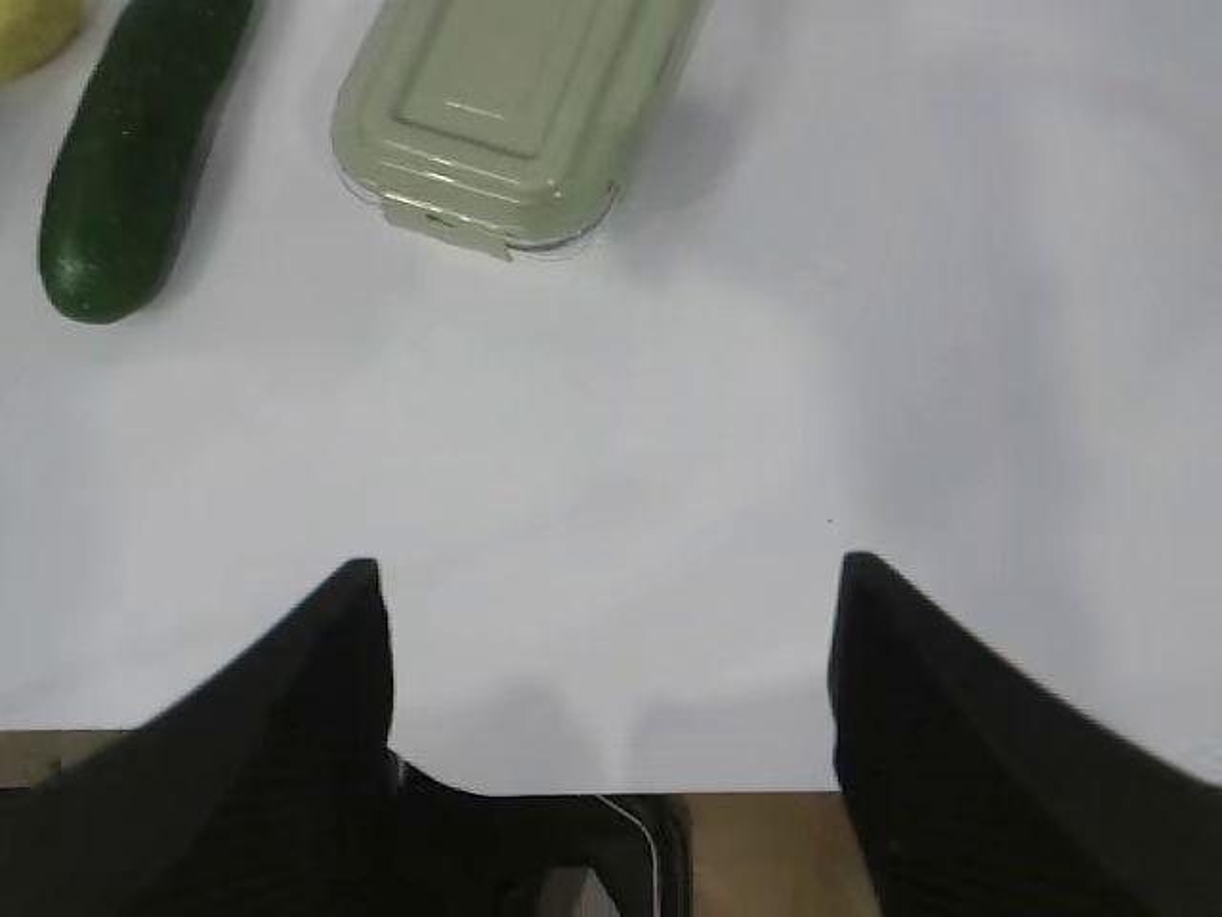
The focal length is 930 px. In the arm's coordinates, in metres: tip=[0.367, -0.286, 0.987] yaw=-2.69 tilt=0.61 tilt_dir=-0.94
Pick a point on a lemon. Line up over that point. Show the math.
Lemon: pixel (29, 29)
Where the gripper would land: (669, 598)
Offset right in the image ~ -0.255 m
Offset up in the image ~ 0.230 m
Image right, in the arm's axes = (cos(yaw), sin(yaw)) = (cos(-2.69), sin(-2.69)) = (-0.900, -0.436)
Image up, in the arm's axes = (-sin(yaw), cos(yaw)) = (0.436, -0.900)
Move = offset right * image right + offset up * image up = -0.255 * (-0.900, -0.436) + 0.230 * (0.436, -0.900) = (0.330, -0.096) m
Goal = tip + move = (0.367, -0.286) + (0.330, -0.096) = (0.697, -0.382) m
Length of the move = sqrt(0.330**2 + (-0.096)**2) = 0.344 m
Lined up already (within 0.02 m)? 0.344 >= 0.02, so no
